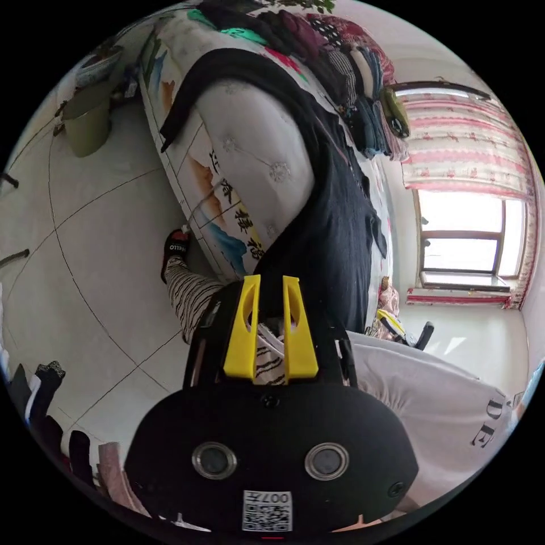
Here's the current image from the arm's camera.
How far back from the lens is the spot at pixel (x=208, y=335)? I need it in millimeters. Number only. 73
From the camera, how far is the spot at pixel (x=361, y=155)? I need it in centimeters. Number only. 66.6
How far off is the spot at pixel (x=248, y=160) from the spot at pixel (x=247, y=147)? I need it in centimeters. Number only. 2.2
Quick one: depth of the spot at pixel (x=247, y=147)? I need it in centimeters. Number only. 19.5
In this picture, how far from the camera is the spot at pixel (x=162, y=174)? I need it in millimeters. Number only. 627
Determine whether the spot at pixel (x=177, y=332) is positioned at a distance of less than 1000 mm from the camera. yep
